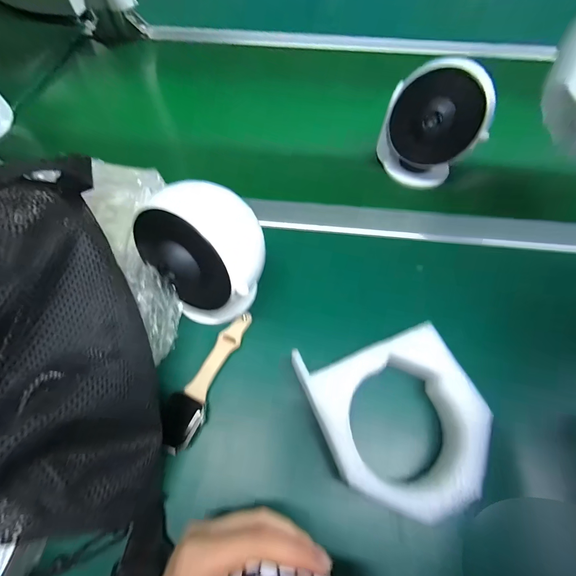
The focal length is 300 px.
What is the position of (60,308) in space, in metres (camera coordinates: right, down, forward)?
(-0.157, 0.014, 0.204)

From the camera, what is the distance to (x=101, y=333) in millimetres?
214

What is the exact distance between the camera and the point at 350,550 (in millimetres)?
224

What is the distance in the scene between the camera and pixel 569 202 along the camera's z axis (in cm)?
32.8

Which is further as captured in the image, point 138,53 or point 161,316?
point 138,53

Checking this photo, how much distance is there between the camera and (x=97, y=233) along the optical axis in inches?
10.27

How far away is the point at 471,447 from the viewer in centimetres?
21.6

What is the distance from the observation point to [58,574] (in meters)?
0.205

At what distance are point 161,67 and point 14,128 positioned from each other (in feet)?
1.120

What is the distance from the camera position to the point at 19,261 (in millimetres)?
200

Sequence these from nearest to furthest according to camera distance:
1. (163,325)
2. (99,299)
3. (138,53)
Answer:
(99,299), (163,325), (138,53)

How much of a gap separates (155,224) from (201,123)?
694mm

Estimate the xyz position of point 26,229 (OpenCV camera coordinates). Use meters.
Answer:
(-0.182, -0.041, 0.206)

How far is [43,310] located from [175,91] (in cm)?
71.9

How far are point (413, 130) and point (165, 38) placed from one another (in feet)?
1.869

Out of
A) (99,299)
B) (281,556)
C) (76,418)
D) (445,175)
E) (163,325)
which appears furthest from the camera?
(445,175)

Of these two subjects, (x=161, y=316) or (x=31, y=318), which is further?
(x=161, y=316)

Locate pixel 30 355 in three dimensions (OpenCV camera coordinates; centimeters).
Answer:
(-16.6, 4.4, 19.1)

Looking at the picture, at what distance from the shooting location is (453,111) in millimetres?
313

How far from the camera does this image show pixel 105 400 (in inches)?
8.09

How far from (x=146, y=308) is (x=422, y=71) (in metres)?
0.375

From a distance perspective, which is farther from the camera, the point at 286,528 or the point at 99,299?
the point at 99,299

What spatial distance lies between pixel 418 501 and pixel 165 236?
0.854 ft
